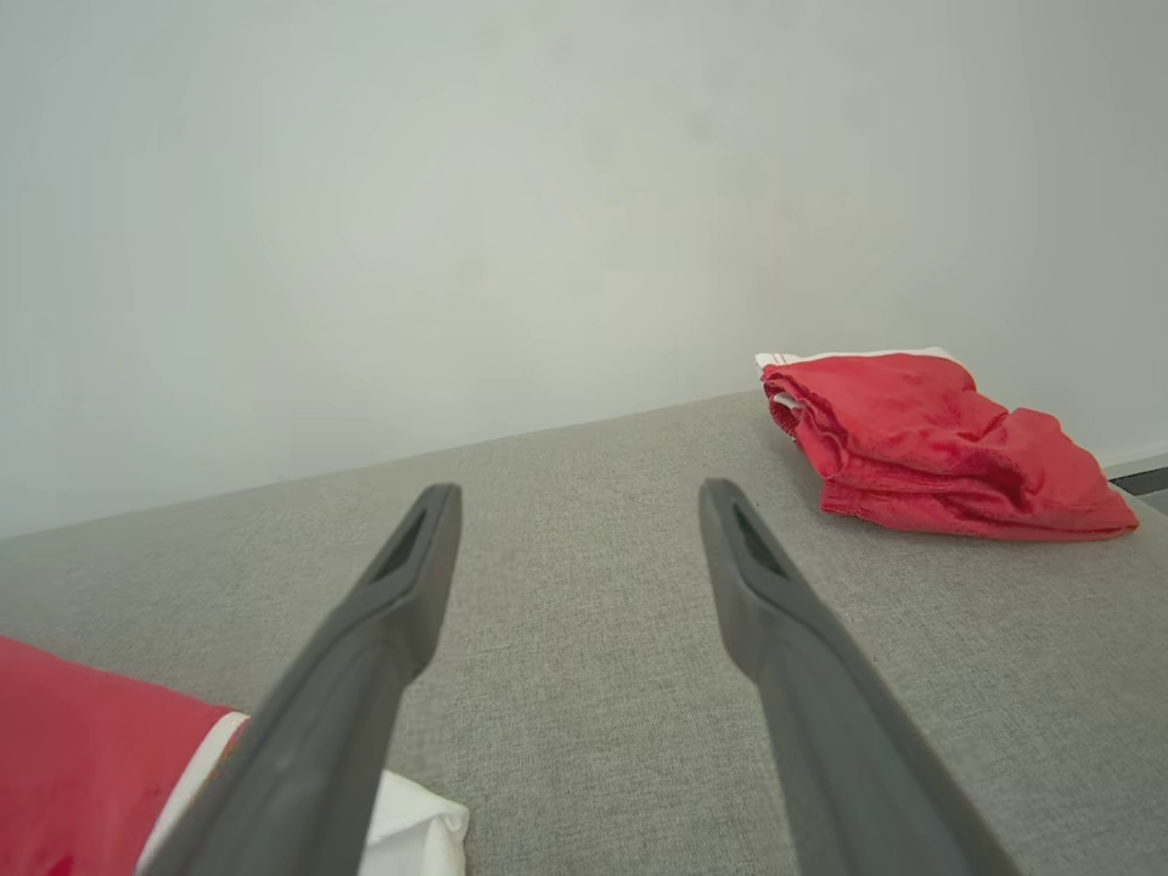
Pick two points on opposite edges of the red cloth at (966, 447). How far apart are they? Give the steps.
True size ≈ 14.8 cm
Opposite edges: (785, 430), (1093, 459)
Apparent size = √((1093 − 785)² + (459 − 430)²) = 309 px
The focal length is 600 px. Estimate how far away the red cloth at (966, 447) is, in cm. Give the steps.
Depth = focal length × true size ÷ apparent size = 600 × 14.8 ÷ 309 = 28.7 cm
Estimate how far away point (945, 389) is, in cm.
36.2
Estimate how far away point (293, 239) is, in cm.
55.5
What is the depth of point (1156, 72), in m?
0.568
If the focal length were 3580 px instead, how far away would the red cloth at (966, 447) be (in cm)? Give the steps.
Depth = focal length × true size ÷ apparent size = 3580 × 14.8 ÷ 309 = 171.5 cm
